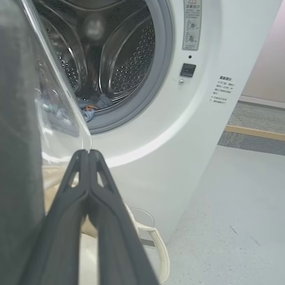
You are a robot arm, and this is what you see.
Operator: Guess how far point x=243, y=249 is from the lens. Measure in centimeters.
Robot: 77.5 cm
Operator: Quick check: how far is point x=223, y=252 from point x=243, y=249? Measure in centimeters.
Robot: 7.3 cm
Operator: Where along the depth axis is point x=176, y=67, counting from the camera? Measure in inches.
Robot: 16.6 in
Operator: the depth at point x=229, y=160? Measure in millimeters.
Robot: 1191 mm
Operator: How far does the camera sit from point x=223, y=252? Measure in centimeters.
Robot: 74.1 cm
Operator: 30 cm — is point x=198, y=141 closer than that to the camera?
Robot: No
